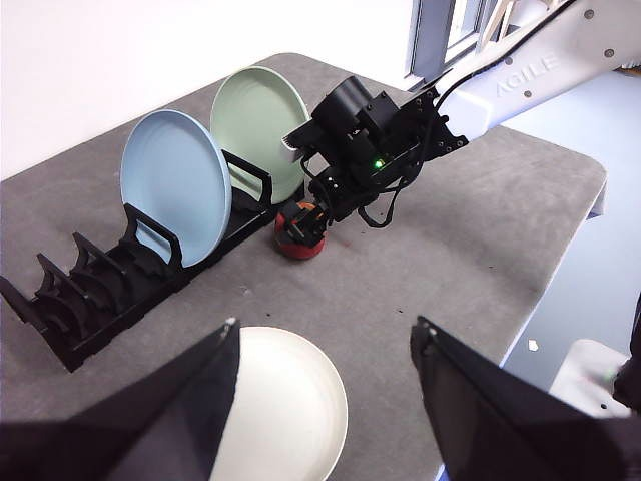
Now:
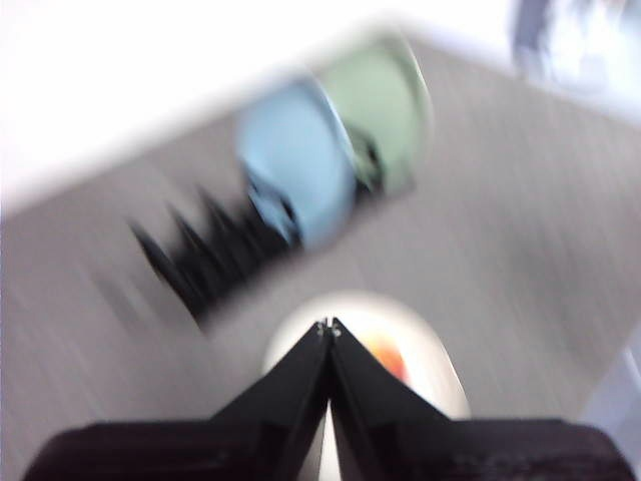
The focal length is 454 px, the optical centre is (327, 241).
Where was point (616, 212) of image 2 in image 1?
[494, 219]
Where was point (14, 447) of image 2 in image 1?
out of view
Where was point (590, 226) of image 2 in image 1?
[472, 234]
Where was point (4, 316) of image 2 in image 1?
out of view
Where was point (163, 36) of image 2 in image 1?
[29, 61]
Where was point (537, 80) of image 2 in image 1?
hidden
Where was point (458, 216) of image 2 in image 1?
[350, 233]
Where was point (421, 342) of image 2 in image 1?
[315, 365]
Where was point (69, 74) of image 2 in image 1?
out of view
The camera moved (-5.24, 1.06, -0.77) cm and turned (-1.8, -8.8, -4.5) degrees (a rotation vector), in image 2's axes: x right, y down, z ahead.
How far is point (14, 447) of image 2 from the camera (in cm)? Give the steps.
In image 1: out of view, so can't triangulate
Estimated depth ~ 45.8 cm
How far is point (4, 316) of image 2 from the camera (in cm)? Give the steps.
In image 1: out of view, so can't triangulate
Estimated depth ~ 57.3 cm
